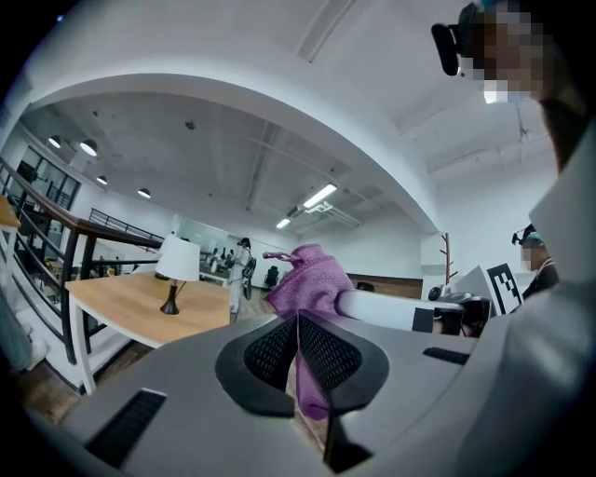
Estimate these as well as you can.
Find the depth of the spot at [403, 276]. No need to be exact. Don't use digits.
Answer: two hundred thirty-three centimetres
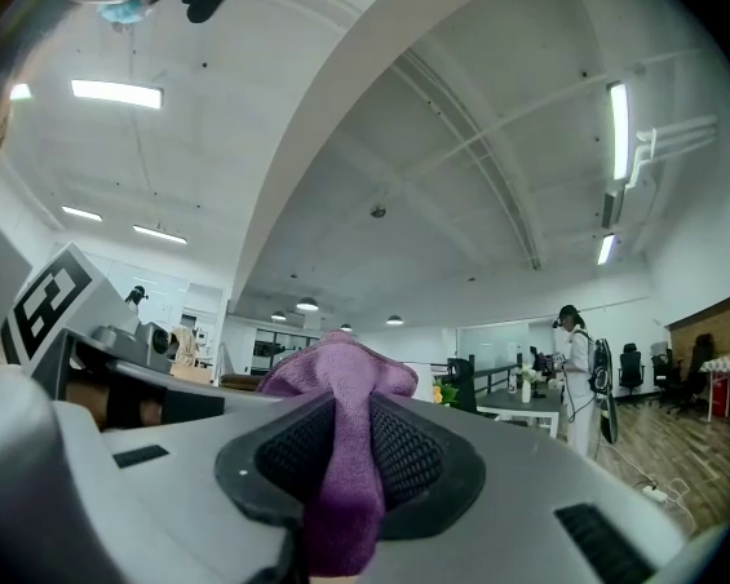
Find the depth of the spot at [185, 348]. No need to be exact. Don't use digits.
Answer: two hundred eight centimetres
